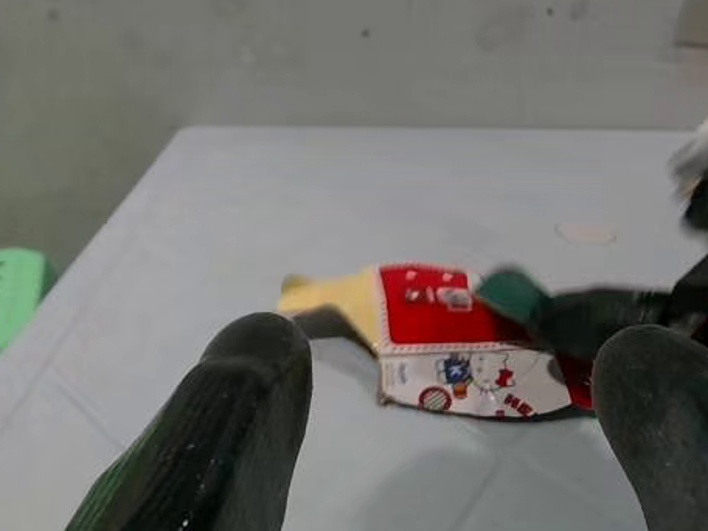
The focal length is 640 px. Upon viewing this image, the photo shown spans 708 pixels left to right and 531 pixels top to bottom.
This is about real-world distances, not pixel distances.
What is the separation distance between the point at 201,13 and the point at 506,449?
2.564 feet

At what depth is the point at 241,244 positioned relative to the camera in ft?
1.566

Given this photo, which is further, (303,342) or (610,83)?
(610,83)

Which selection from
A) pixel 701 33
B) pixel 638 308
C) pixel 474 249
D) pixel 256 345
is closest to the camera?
pixel 256 345

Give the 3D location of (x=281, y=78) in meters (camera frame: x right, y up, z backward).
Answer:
(-0.097, 0.256, -0.890)

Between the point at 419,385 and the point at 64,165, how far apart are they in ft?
2.494

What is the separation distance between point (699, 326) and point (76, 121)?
0.861 m

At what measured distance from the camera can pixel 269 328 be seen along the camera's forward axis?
0.312 feet

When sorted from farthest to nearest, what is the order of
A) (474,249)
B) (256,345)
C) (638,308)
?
(474,249)
(638,308)
(256,345)

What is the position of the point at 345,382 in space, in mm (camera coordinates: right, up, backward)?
(-4, -58, -312)

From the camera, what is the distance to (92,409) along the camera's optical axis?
0.971 feet

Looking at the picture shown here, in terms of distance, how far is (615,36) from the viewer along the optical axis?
85.8 cm

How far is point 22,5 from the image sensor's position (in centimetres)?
86.5

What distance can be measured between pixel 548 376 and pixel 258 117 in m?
0.701

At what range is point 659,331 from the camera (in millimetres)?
92

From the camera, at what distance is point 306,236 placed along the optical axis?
1.607 ft

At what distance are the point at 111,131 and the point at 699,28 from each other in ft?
2.691

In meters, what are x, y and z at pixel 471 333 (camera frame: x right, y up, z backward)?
(0.059, -0.034, -0.313)

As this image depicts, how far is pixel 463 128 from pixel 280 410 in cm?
85.7

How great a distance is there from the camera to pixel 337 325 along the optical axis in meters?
0.357

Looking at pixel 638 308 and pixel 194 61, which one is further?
pixel 194 61

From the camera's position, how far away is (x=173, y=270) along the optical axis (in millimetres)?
434

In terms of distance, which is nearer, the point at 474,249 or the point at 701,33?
the point at 474,249
